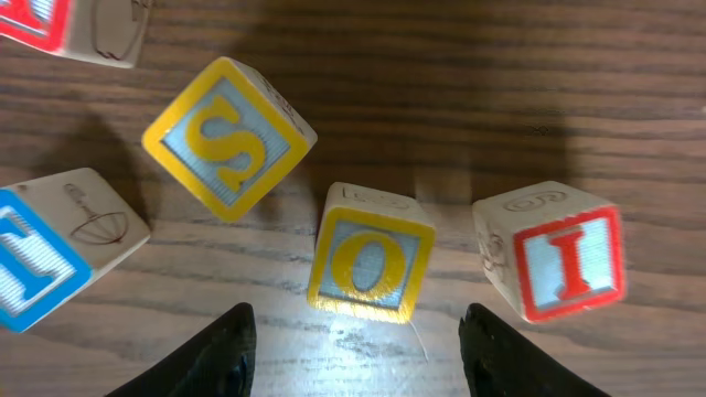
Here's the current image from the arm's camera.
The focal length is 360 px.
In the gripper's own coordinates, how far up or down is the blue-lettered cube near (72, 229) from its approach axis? Up by 24 millimetres.
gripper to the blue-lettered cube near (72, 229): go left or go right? Left.
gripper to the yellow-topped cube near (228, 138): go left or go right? Left.
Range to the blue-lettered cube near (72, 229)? 93 millimetres.
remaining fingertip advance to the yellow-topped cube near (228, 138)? 12 millimetres.
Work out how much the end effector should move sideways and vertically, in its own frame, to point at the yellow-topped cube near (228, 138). Left by 29 millimetres, up by 48 millimetres.
